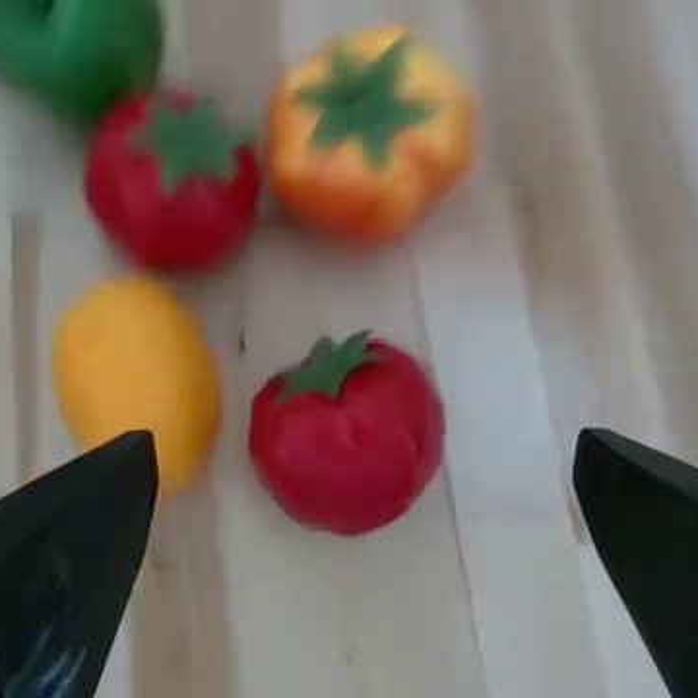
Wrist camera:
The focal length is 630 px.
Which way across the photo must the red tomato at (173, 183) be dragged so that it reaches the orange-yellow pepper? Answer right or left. Right
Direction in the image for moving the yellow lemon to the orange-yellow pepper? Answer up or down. Up
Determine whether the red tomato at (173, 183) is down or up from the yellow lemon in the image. Up
